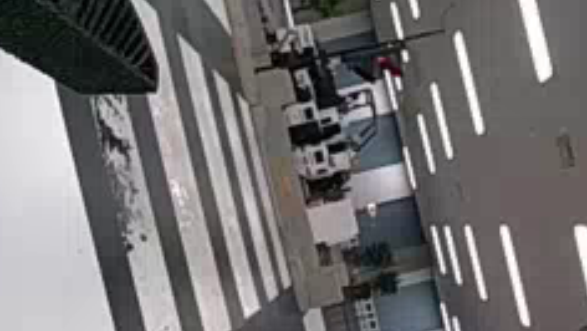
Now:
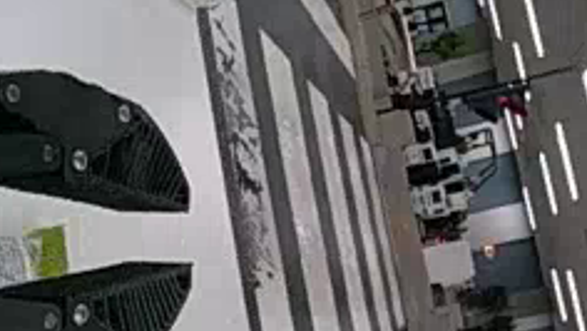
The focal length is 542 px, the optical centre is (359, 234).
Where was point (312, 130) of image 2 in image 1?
[184, 88]
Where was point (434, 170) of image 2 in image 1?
[315, 130]
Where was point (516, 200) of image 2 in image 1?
[397, 160]
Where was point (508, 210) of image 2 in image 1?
[390, 170]
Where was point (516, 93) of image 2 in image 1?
[393, 53]
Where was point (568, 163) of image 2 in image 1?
[443, 123]
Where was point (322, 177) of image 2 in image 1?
[197, 137]
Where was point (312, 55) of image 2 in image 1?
[181, 7]
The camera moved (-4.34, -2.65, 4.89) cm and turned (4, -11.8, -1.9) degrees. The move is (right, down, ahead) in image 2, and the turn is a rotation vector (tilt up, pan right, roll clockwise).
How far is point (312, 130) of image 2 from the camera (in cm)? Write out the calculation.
Match in image 1: (184, 88)
Lens distortion: small
With the camera's turn undone = (184, 88) rotated by (-4, 11.8, 1.9) degrees = (307, 130)
Shift in x = 307 − 312 = -5 px, too small to triangulate
Estimated depth ≈ 412.9 cm
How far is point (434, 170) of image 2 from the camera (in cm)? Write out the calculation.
Match in image 1: (315, 130)
Lens distortion: small
With the camera's turn undone = (315, 130) rotated by (-4, 11.8, 1.9) degrees = (430, 169)
Shift in x = 430 − 434 = -4 px, too small to triangulate
Estimated depth ≈ 952.3 cm
